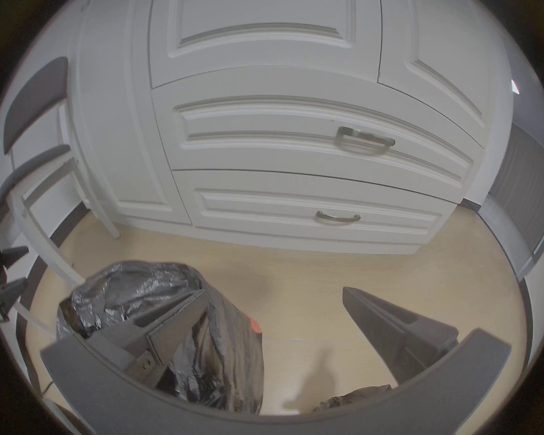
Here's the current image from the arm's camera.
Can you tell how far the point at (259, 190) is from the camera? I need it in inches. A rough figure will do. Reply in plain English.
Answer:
Estimated at 12 inches.
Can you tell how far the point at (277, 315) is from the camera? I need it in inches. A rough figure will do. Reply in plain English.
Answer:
Estimated at 12 inches.
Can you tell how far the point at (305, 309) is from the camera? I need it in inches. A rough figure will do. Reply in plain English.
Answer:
Estimated at 13 inches.
